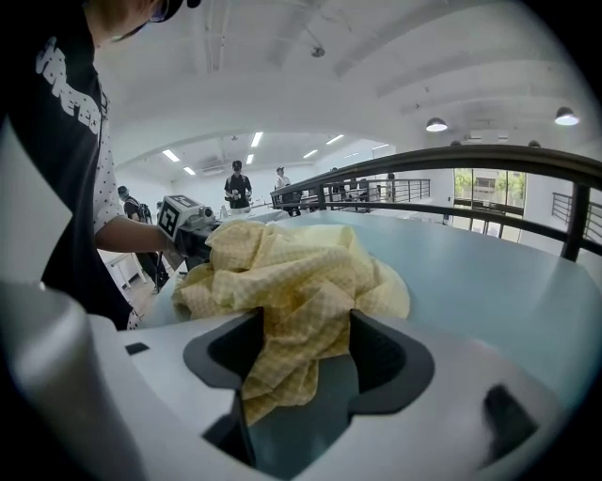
The estimated depth of the spot at x=255, y=174 from the camera is 5.6 m.
The distance from the camera to the spot at x=371, y=122 is 3.2 m.
The image puts the spot at x=269, y=180 at a depth of 6.0 m.
The distance separating the spot at x=370, y=193 and the spot at x=235, y=122 is roughly 4.0 m.
Between the spot at x=235, y=122 and the spot at x=370, y=193, the lens is nearest to the spot at x=235, y=122.
The estimated depth of the spot at x=427, y=247 from the camera is 0.3 m.
The distance from the camera to the spot at x=378, y=205 is 0.7 m.
From the spot at x=427, y=247 to the spot at x=371, y=122 it is 4.8 m.
